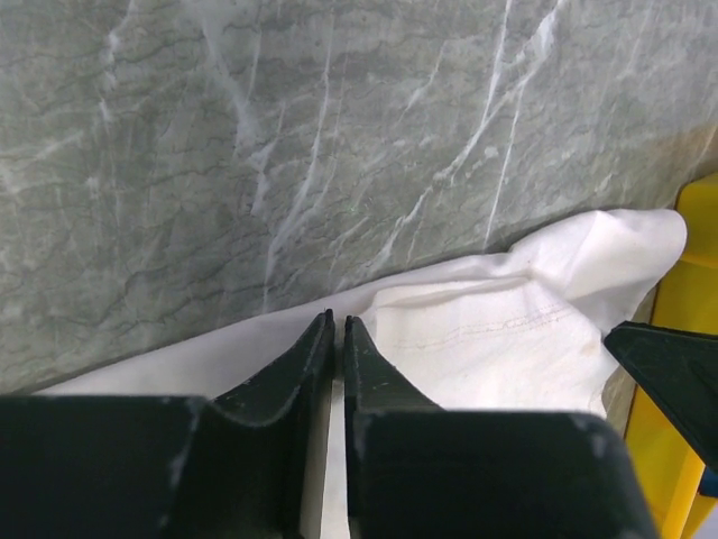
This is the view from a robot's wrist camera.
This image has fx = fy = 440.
Query: How far away from the viewer does the cream-white t-shirt seen at (494, 337) sit? In cm, please. Tell me briefly.
Result: Approximately 19.2 cm.
Query: From where the camera sits, does the point at (336, 334) lie nearer than the point at (635, 348)?
Result: Yes.
Query: Out of the point at (557, 314) and the point at (319, 254), which is closer in? Answer in a sentence.
Result: I'd say the point at (319, 254).
Query: which one is more distant the point at (68, 33) or the point at (499, 277)
Answer in a sentence.
Result: The point at (499, 277) is further away.
